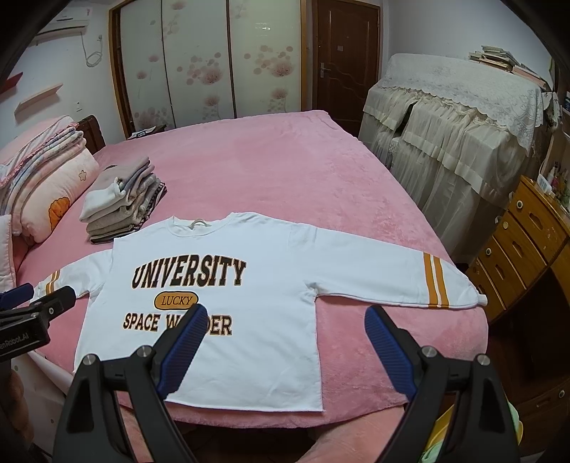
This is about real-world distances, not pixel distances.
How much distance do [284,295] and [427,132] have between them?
122.5cm

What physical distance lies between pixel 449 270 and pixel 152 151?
1529 millimetres

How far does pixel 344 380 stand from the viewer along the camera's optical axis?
281 millimetres

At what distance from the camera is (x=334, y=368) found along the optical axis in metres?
0.293

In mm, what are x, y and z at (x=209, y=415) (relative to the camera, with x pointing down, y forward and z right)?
(275, 257, -125)

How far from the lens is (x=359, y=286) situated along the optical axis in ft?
1.255

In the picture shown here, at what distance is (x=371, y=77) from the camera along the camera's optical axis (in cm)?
214.0

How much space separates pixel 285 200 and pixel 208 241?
23.7cm

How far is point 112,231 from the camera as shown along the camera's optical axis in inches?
20.47

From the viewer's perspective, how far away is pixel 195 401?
0.252 meters

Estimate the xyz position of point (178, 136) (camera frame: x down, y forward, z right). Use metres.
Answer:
(-0.742, 1.232, -0.741)

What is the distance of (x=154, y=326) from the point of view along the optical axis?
13.04 inches

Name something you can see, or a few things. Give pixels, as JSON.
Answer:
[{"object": "wooden dresser", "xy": [527, 245]}]

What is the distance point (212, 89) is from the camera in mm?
1744

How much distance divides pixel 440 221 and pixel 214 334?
47.89 inches

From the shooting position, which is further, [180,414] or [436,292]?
[436,292]

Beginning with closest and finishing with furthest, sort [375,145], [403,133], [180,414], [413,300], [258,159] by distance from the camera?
1. [180,414]
2. [413,300]
3. [258,159]
4. [403,133]
5. [375,145]

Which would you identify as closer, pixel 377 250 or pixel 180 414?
pixel 180 414
